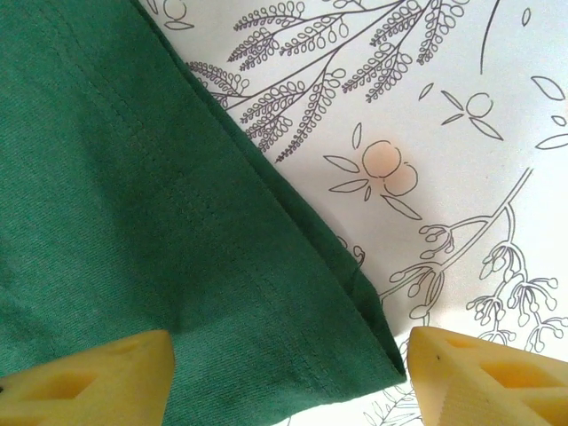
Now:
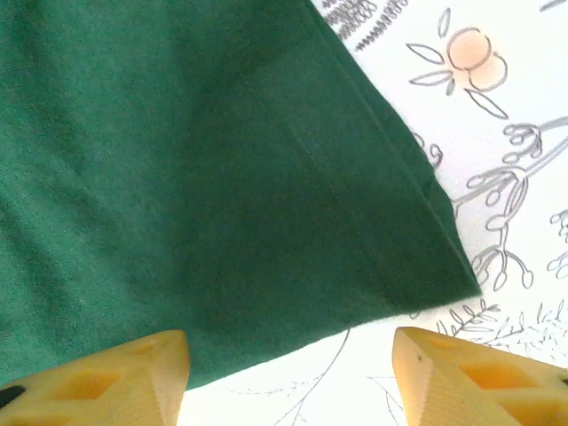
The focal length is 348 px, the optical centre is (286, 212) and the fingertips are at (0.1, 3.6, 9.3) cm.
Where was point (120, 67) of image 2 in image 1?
[40, 181]
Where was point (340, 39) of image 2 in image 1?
[259, 152]
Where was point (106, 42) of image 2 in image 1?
[23, 157]
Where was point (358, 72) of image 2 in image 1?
[279, 182]
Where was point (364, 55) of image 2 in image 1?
[284, 165]
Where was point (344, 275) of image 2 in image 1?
[278, 373]
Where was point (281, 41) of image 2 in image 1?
[199, 156]
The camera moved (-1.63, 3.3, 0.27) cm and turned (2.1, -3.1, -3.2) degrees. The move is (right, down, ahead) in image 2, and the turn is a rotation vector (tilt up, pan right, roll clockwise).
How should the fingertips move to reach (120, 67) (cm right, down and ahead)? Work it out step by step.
In image 1: (40, 181)
Lens distortion: small
Without the rotation = (40, 181) rotated by (-2.1, 3.1, 3.2) degrees = (70, 182)
Disparity in y = 182 − 67 = 115 px
Pixels from centre = 182 − 212 = -30 px
Depth = (focal length × move down − pixels from centre × move ahead) / disparity = (348 × 3.3 − (-30) × 0.27) / 115 = (1148.4 − (-8.1)) / 115 = 1156.5 / 115 = 10.1 cm
Right of the camera = (x − centre x) × depth / focal length = (120 − 286) × 10.1 / 348 = -4.8 cm
Down from the camera = (y − centre y) × depth / focal length = (67 − 212) × 10.1 / 348 = -4.2 cm
From the fingertips = (right, down, depth) − fingertips = (-4.8, -4.2, 10.1) − (0.1, 3.6, 9.3) = (-4.9, -7.8, 0.8) cm
Between the fingers? no
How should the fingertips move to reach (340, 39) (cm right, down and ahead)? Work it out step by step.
In image 1: (259, 152)
Lens distortion: small
Without the rotation = (259, 152) rotated by (-2.1, 3.1, 3.2) degrees = (281, 164)
Disparity in y = 164 − 39 = 125 px
Pixels from centre = 164 − 212 = -48 px
Depth = (focal length × move down − pixels from centre × move ahead) / disparity = (348 × 3.3 − (-48) × 0.27) / 125 = (1148.4 − (-12.96)) / 125 = 1161.36 / 125 = 9.3 cm
Right of the camera = (x − centre x) × depth / focal length = (340 − 286) × 9.3 / 348 = 1.4 cm
Down from the camera = (y − centre y) × depth / focal length = (39 − 212) × 9.3 / 348 = -4.6 cm
From the fingertips = (right, down, depth) − fingertips = (1.4, -4.6, 9.3) − (0.1, 3.6, 9.3) = (1.3, -8.2, 0.0) cm
Between the fingers? no
